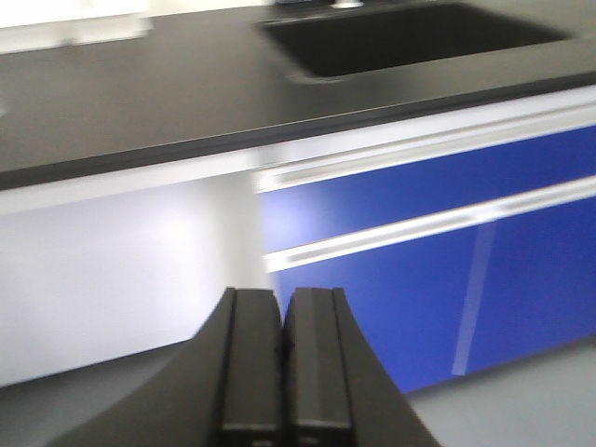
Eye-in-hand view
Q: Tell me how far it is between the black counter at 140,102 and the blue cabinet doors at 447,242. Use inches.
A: 20.9 inches
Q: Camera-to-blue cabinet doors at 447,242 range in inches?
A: 30.2 inches
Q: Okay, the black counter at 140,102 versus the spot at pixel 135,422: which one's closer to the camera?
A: The spot at pixel 135,422
